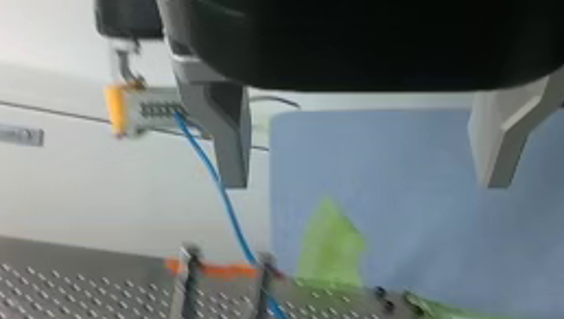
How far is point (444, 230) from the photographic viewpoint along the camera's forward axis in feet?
3.01

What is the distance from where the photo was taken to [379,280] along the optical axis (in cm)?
84.9

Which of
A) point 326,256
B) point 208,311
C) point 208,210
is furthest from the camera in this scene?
point 208,210

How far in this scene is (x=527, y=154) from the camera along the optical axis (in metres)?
1.04

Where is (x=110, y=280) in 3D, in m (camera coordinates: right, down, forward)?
(-0.145, 0.103, 0.574)

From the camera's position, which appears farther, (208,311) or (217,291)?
(217,291)

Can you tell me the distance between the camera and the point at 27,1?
1230 millimetres

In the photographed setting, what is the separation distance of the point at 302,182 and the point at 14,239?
46.9cm

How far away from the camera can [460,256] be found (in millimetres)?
882

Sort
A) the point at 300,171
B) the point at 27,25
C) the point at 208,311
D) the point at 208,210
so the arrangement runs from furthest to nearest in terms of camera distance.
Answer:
the point at 27,25 → the point at 208,210 → the point at 300,171 → the point at 208,311

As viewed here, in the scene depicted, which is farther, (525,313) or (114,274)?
(525,313)

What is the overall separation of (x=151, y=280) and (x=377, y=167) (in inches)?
20.15

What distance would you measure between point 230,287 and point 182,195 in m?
0.51

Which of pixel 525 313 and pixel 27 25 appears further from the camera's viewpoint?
pixel 27 25

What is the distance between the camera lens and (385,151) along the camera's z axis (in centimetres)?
104.6

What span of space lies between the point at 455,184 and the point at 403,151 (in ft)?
0.34

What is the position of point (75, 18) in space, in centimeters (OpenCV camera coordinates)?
(-38.1, -26.1, 124.6)

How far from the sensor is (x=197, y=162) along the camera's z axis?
1093 mm

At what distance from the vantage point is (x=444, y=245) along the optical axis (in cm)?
89.6

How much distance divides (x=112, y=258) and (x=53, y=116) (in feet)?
1.64

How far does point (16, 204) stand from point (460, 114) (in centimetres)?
73.6

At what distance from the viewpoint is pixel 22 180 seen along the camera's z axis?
1.06 m

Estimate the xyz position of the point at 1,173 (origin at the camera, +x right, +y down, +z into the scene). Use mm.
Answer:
(-435, 22, 1056)
